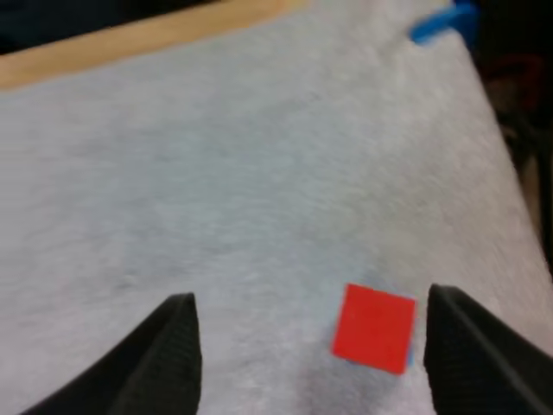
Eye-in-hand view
Input: What's the minimum gripper opening that fits around the red cube in mm? Answer in JSON.
Output: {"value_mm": 39}
